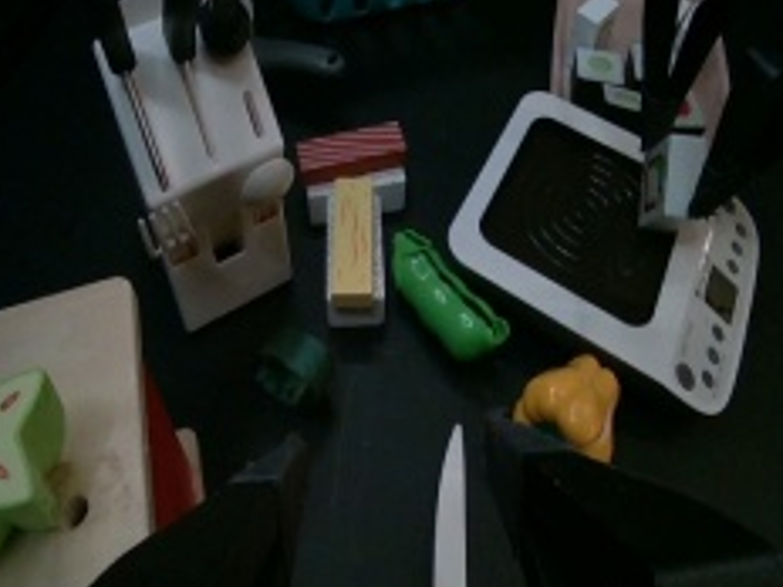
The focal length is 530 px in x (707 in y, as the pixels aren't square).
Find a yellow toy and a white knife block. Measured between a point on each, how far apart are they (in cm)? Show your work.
Yellow toy: at (582, 399), depth ≈ 26.6 cm
White knife block: at (217, 227), depth ≈ 28.0 cm
Offset across the image ≈ 20.0 cm
Depth offset = 28.0 − 26.6 = 1.4 cm
Straight-line distance = √(offset across the image² + depth offset²) = √(20.0² + 1.4²) = 20.0 cm
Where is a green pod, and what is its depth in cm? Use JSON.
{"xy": [467, 325], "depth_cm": 30.0}
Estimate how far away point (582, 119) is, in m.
0.367
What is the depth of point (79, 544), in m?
0.169
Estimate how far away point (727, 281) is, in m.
0.315
